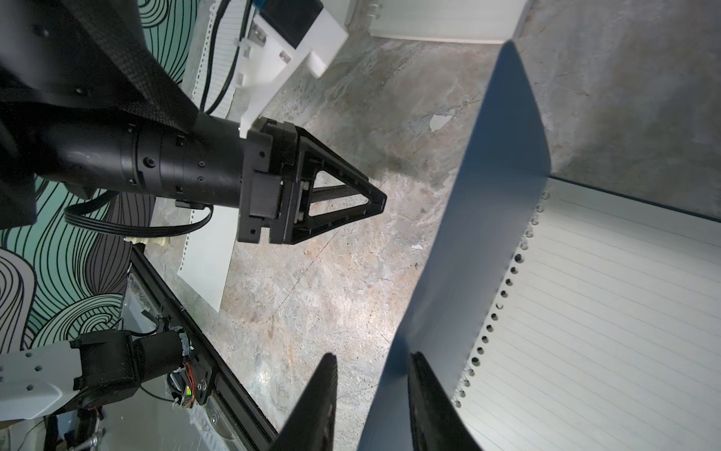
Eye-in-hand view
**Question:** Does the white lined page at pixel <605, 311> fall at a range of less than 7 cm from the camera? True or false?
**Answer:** False.

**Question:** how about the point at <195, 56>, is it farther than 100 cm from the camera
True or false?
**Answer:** False.

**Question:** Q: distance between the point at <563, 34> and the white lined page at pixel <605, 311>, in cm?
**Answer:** About 19.6 cm.

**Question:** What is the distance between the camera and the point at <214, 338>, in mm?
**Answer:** The camera is 409 mm from the point at <214, 338>.

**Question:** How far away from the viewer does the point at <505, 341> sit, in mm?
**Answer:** Maybe 204 mm.

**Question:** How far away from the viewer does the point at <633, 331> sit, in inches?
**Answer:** Depth: 6.6 in.

